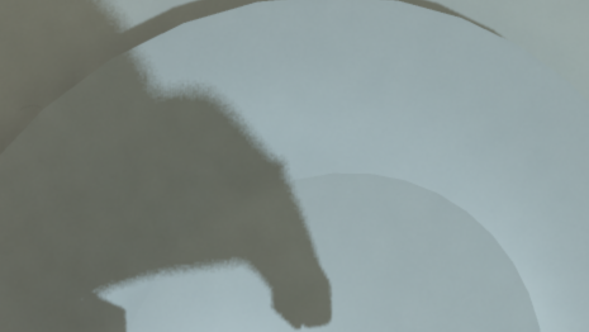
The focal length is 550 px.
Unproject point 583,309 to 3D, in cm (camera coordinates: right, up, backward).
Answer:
(9.8, -4.9, -18.5)

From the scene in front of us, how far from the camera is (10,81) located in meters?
0.153

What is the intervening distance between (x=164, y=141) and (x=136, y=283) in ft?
0.135

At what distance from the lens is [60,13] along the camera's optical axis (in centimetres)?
15.6

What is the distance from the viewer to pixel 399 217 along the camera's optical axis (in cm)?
17.5

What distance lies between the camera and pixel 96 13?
0.158 metres

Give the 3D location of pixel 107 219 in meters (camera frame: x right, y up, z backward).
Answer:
(-0.051, -0.015, -0.149)

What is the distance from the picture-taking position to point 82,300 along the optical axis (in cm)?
15.0

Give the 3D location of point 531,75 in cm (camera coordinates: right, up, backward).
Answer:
(7.6, 2.9, -17.3)

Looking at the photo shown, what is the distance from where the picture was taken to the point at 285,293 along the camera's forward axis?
0.548ft

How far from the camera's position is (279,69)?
0.158 metres

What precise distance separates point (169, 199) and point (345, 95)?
60 millimetres

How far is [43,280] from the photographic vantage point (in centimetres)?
14.5

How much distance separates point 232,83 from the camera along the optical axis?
15.5cm
